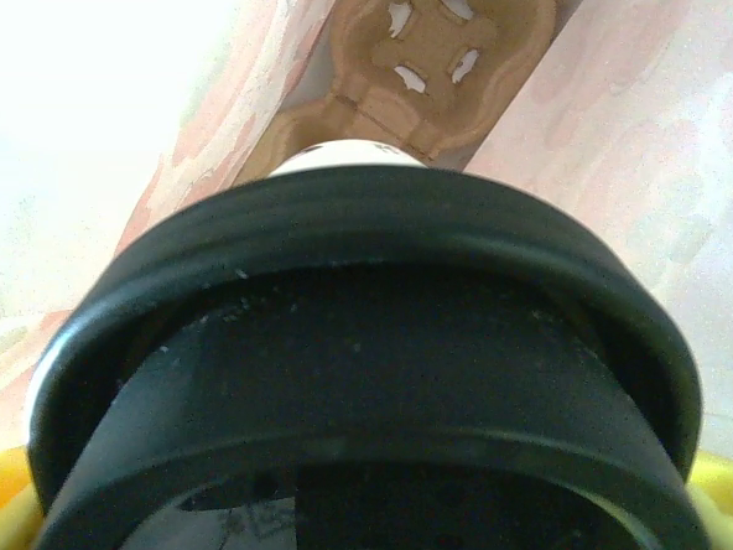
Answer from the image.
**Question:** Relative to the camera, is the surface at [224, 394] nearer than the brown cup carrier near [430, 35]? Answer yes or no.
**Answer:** yes

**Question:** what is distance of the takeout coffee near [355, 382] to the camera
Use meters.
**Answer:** Maybe 0.052m.

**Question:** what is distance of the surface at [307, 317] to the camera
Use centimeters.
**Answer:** I'd say 5.8cm.

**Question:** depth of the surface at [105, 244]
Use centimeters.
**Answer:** 33.4cm.

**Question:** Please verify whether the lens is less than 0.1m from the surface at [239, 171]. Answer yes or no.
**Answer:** no

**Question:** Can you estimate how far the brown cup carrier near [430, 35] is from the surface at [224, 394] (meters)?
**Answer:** 0.296m or so.

